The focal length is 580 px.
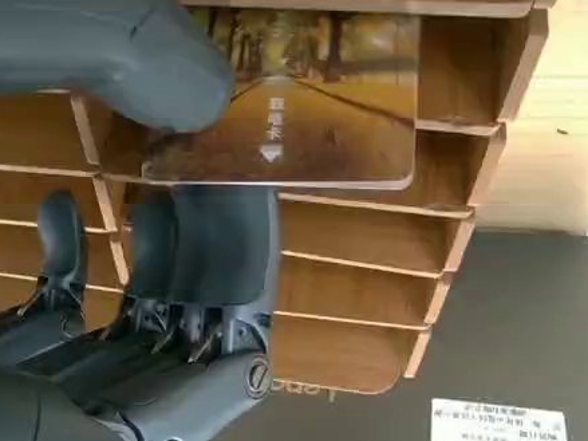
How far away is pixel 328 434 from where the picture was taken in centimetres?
32.1

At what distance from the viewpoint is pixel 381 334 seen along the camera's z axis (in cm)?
21.2

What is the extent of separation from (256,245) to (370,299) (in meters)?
0.070

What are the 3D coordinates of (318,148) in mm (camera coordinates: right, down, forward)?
(4, -15, 120)

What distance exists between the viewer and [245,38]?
0.425 feet

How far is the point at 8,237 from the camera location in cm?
20.3

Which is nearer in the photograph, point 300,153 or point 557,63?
point 300,153

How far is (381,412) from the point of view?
327mm

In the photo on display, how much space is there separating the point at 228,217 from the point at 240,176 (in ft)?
0.046

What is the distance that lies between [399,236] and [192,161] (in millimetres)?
72

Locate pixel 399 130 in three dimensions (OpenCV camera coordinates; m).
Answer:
(0.020, -0.017, 0.118)

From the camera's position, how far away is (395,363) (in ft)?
0.685

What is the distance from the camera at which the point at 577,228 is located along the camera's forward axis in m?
0.403

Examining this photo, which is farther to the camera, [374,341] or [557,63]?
[557,63]

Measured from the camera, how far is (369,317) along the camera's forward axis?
0.622ft

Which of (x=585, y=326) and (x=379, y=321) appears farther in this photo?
(x=585, y=326)

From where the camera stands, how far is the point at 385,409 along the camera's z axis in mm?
328

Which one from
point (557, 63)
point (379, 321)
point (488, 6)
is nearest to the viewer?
point (488, 6)

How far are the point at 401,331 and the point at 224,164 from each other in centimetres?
11.4

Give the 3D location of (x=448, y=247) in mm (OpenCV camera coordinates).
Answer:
(42, 8, 167)

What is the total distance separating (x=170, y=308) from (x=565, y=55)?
0.712ft

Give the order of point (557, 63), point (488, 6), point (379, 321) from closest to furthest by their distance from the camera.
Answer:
point (488, 6) → point (379, 321) → point (557, 63)

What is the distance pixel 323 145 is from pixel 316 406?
0.811 feet
